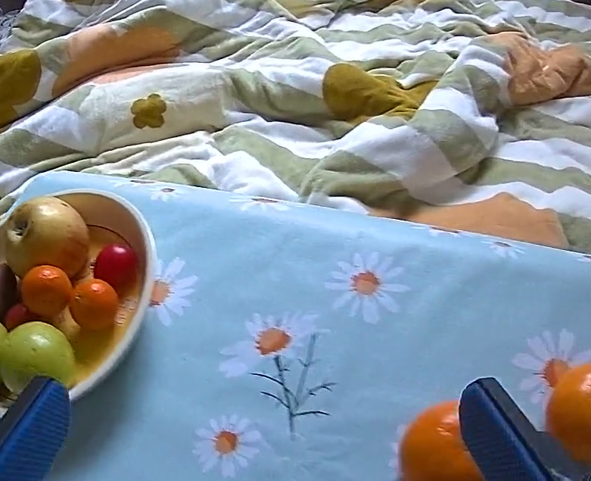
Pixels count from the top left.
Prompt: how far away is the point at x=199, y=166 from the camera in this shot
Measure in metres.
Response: Depth: 0.651 m.

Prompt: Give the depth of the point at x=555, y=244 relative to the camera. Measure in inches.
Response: 19.1 in.

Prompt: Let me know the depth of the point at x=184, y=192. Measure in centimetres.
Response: Somewhere near 40.5 cm.

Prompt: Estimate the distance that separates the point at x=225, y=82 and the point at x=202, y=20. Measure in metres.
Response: Close to 0.218 m.

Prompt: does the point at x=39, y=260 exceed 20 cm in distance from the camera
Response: Yep.

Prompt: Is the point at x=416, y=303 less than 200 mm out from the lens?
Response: Nope.

